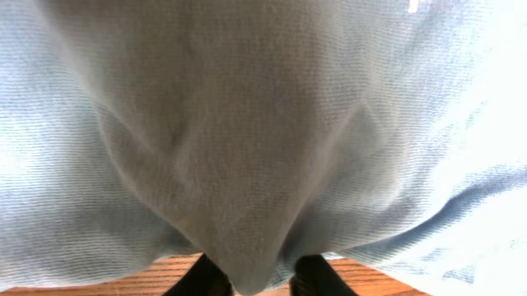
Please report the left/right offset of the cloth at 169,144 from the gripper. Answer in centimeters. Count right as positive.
-2.7
